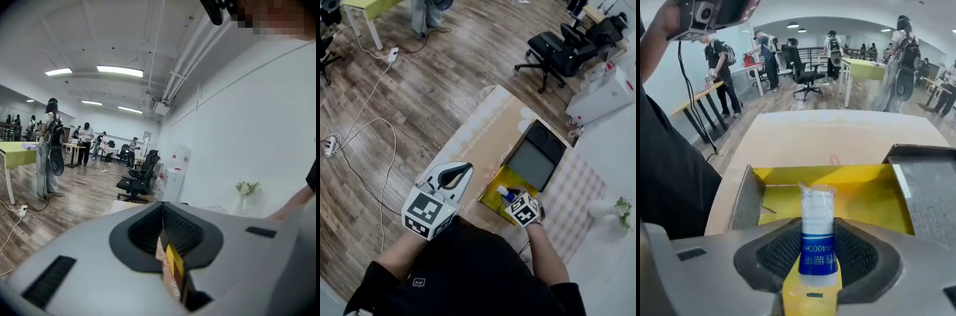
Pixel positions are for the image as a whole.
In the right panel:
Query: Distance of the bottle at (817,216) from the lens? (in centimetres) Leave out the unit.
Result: 9.4
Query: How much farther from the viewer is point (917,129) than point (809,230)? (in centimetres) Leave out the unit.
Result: 13.5
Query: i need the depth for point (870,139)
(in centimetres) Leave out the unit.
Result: 22.5
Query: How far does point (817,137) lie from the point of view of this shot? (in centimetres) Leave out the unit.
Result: 25.2
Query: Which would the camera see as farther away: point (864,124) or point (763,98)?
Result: point (763,98)
